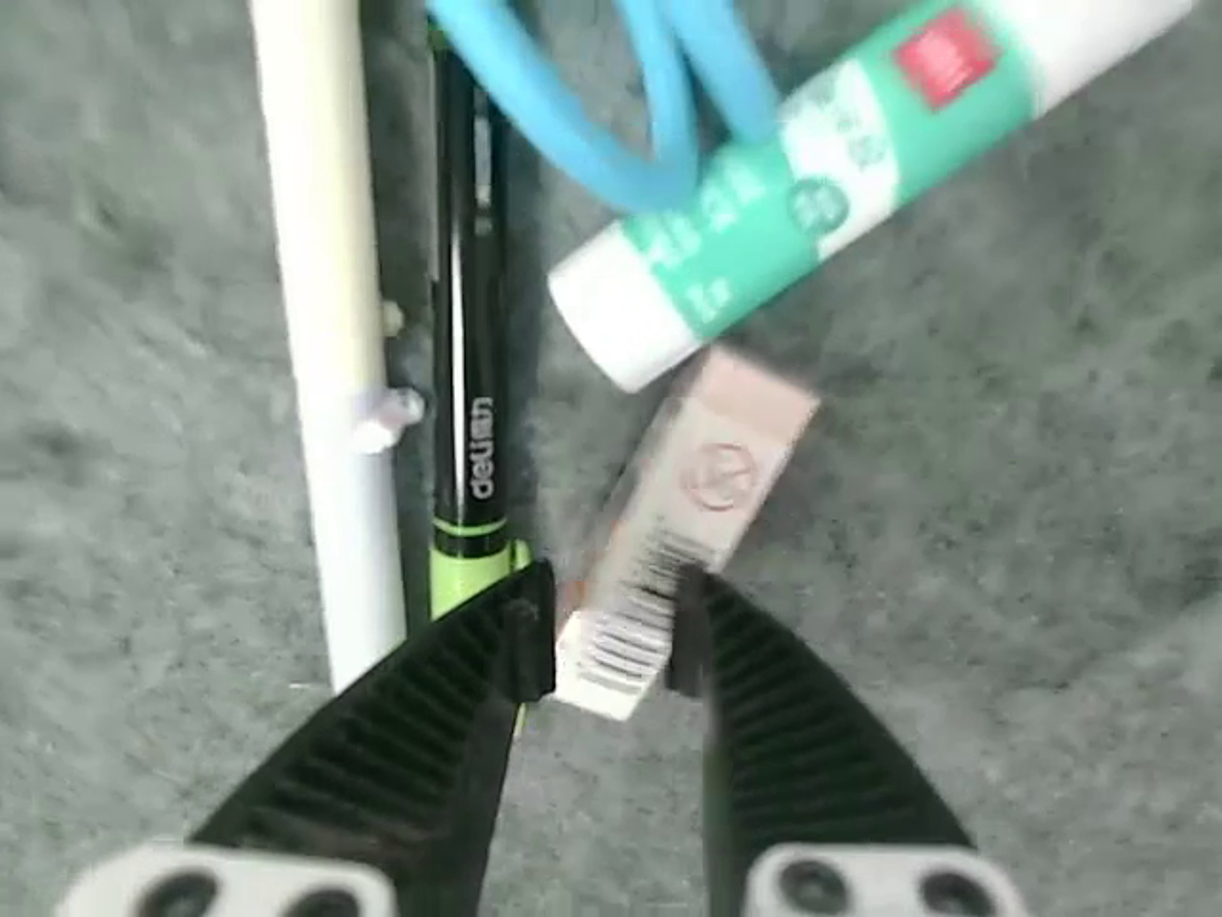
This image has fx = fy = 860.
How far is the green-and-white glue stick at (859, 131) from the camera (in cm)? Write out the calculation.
Physical size ≈ 2.0 cm
Edge pixels: (820, 74), (908, 203)
Apparent size = √((908 − 820)² + (203 − 74)²) = 156 px
Depth = focal length × physical size ÷ apparent size = 860 × 2.0 ÷ 156 = 11.0 cm
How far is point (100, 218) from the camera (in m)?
0.124
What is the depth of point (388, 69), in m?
0.117
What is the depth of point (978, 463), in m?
0.136
